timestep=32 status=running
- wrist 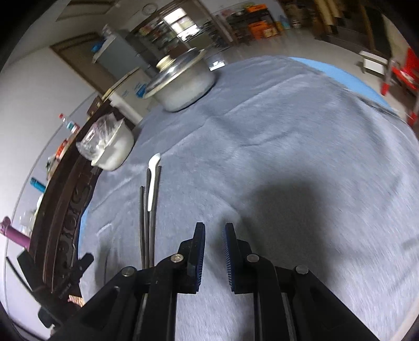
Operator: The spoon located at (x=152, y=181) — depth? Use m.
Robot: 0.288 meters
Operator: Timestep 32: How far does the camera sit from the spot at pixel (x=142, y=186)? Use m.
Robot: 0.297 meters
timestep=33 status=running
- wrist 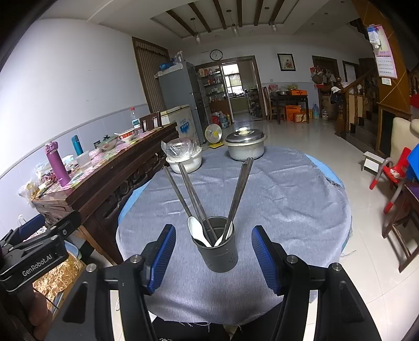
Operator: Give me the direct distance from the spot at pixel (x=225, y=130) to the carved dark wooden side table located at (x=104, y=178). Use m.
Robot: 3.739 meters
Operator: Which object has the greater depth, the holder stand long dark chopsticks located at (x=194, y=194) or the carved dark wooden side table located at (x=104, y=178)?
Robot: the carved dark wooden side table
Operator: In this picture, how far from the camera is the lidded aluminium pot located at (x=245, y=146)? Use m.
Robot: 0.699 meters
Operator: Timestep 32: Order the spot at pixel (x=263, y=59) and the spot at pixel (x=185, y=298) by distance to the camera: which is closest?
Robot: the spot at pixel (x=185, y=298)
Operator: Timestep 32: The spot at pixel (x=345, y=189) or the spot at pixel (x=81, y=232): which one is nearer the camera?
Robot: the spot at pixel (x=345, y=189)
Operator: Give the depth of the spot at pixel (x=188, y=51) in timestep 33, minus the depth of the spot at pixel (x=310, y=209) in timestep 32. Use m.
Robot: 3.421 meters
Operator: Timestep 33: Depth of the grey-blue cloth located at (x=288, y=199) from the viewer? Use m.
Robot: 0.459 meters
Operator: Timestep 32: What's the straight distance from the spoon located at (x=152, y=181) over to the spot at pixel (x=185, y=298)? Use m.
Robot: 0.213 meters
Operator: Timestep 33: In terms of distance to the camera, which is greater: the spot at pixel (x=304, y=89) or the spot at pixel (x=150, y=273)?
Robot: the spot at pixel (x=304, y=89)
